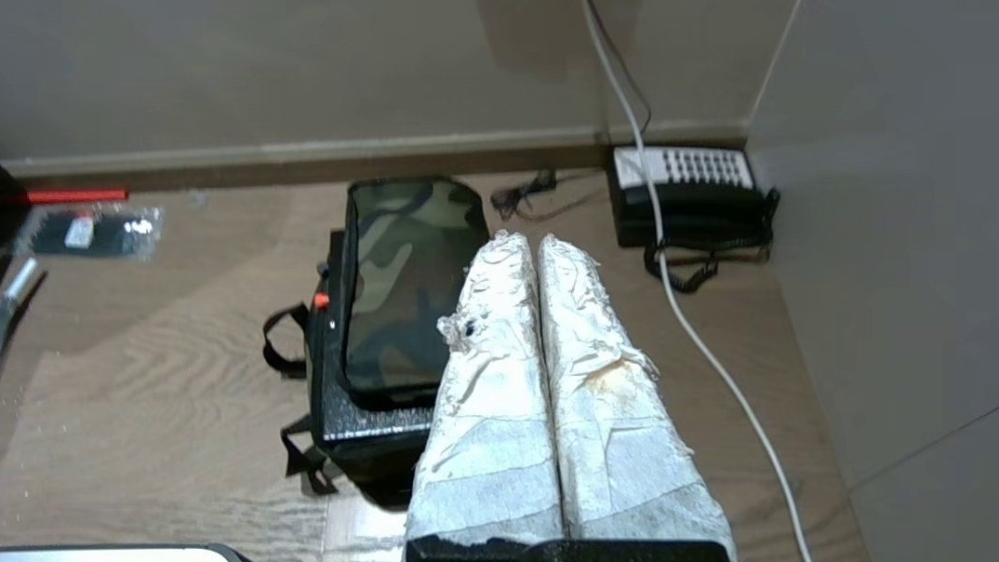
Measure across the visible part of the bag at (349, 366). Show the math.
Real span: about 39.9 cm
Opposite edges: (312, 489), (407, 179)
Span in the image = sqrt((407 - 312)^2 + (489 - 179)^2) = 324 px
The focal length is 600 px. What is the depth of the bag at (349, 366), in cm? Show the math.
Distance from the camera = focal length * real span / span in the image = 600 * 39.9 / 324 = 73.9 cm
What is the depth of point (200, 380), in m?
0.809
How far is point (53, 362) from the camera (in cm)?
83.7
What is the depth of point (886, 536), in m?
0.624
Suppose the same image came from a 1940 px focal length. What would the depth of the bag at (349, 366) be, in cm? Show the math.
Distance from the camera = focal length * real span / span in the image = 1940 * 39.9 / 324 = 238.9 cm
